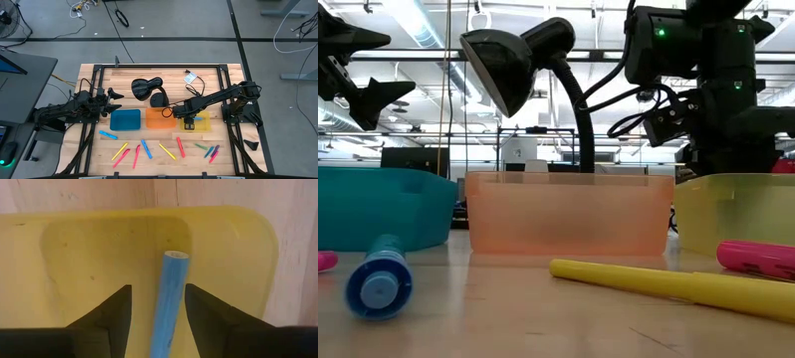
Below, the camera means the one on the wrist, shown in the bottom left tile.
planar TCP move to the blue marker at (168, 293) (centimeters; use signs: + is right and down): (+1, +1)
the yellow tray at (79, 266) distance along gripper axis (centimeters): 3
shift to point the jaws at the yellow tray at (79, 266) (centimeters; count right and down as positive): (-6, -1)
